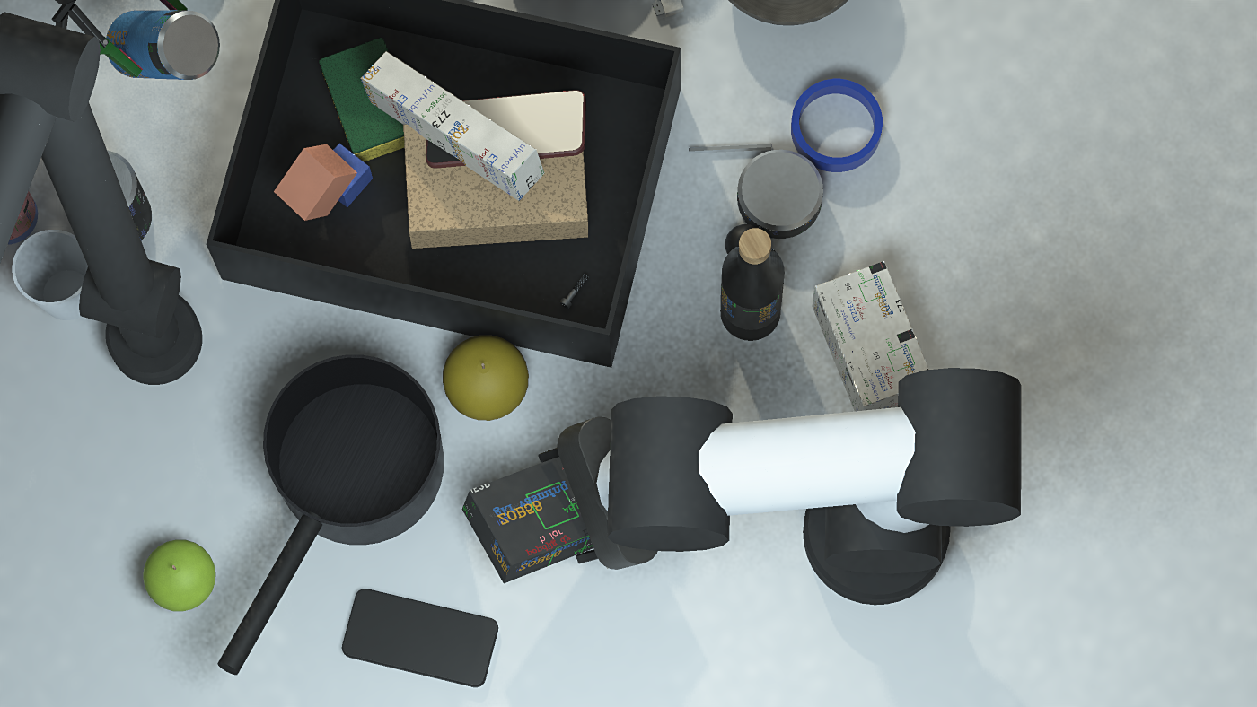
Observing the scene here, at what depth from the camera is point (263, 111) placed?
3510 mm

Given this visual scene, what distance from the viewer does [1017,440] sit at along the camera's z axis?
3.07m

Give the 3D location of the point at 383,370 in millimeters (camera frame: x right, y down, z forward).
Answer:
(-237, 17, 3421)

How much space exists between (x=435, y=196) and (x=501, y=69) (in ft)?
0.67

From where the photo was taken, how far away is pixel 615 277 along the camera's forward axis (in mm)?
3508

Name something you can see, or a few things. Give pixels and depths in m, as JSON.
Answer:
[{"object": "sponge", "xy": [355, 102], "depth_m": 3.520}]

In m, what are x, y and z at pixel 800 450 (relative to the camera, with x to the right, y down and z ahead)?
(0.150, 0.085, 3.076)

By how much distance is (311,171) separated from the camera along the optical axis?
3450mm

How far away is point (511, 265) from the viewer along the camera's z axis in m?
3.51

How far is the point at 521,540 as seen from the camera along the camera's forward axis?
10.893 feet

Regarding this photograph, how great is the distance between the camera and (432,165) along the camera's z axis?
3.43 meters

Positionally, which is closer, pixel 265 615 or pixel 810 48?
pixel 265 615

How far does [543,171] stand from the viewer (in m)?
3.40

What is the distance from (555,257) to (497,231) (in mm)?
97

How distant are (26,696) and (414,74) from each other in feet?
2.33

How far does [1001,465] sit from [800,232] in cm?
54.0
